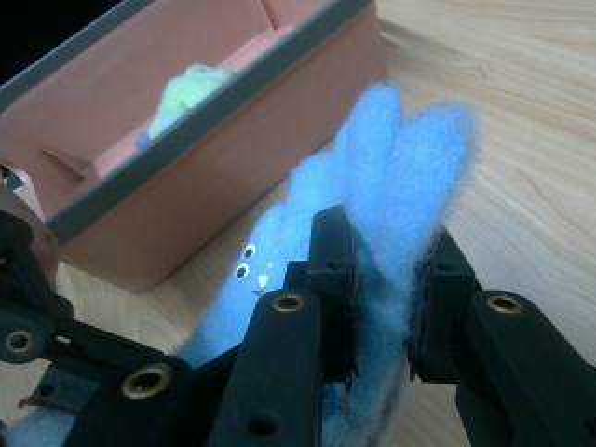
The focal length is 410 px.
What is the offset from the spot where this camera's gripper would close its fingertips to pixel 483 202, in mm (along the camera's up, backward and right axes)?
(19, -110, 87)

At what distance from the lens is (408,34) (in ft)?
1.065

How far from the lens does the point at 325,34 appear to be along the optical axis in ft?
0.747

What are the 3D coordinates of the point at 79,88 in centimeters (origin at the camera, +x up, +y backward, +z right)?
(11.1, -34.6, -17.8)

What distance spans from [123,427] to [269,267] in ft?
0.209

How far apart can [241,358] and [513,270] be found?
180mm

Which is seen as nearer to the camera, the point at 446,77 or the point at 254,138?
the point at 254,138

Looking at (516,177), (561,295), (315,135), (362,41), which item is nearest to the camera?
(561,295)

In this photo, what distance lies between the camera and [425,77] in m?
0.292

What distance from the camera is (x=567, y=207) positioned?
20.1 centimetres

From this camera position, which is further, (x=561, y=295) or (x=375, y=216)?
(x=561, y=295)

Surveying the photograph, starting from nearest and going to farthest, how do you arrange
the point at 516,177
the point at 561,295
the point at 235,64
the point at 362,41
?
the point at 561,295
the point at 516,177
the point at 362,41
the point at 235,64

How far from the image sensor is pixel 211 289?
0.260 meters

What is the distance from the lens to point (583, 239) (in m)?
0.190

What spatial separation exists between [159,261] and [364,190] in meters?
0.201

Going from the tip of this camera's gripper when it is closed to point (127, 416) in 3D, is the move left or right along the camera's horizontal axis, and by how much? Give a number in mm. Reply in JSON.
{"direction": "left", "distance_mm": 40}

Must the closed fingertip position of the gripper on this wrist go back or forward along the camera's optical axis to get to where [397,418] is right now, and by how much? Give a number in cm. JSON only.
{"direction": "forward", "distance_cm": 6.9}

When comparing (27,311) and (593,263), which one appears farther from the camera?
(593,263)

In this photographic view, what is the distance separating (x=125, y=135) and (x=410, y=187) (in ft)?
1.183

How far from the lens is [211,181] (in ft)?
0.812

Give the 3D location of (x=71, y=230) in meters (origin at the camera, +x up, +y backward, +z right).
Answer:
(-0.003, -0.212, -0.112)

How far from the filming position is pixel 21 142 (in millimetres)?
334

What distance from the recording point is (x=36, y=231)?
0.358ft

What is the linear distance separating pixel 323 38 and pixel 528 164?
0.454 ft

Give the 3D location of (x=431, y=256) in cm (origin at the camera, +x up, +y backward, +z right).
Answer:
(-0.7, -8.0, 2.7)

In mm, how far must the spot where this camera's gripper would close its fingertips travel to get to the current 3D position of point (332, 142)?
190

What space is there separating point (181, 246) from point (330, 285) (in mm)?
207
